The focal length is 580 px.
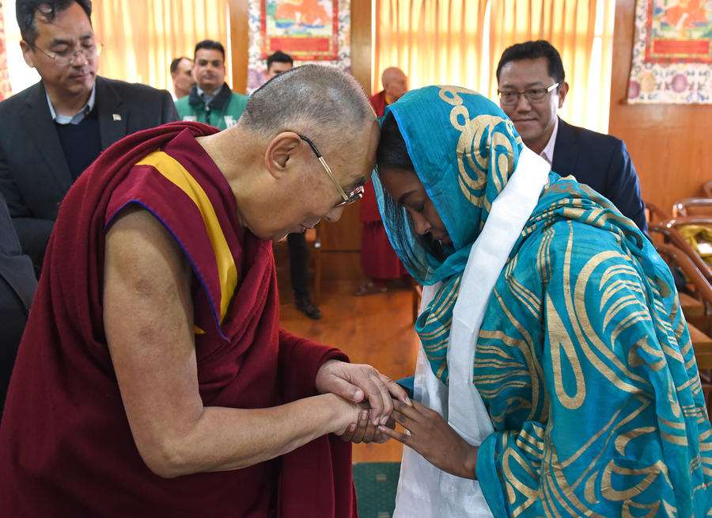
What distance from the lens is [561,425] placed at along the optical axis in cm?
96

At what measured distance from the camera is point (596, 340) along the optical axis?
0.93 meters

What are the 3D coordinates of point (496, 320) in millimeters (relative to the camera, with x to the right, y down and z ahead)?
(259, 113, 1075)

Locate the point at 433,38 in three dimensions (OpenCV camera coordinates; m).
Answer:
(0.69, -1.96, 5.19)

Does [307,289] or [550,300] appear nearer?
[550,300]

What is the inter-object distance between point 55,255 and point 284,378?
1.89 feet

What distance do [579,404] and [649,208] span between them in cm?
393

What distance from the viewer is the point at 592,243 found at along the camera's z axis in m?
0.97

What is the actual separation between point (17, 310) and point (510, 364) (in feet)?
3.58

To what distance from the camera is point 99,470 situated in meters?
0.97

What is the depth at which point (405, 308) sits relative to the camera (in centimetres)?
472

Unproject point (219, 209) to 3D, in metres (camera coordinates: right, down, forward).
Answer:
(-0.23, -0.08, 0.98)

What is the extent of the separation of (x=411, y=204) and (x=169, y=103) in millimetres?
1477

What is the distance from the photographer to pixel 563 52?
17.1ft

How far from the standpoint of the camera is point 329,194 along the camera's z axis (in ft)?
3.47

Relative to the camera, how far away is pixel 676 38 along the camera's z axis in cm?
515

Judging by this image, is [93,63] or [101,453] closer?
[101,453]

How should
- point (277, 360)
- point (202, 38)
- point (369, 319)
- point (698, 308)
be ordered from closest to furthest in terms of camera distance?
point (277, 360)
point (698, 308)
point (369, 319)
point (202, 38)

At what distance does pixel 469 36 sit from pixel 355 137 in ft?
15.2

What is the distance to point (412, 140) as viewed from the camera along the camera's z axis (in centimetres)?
112

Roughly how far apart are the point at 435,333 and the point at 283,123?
0.53 m

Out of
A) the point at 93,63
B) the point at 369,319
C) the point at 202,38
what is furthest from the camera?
the point at 202,38

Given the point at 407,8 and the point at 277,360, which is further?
the point at 407,8
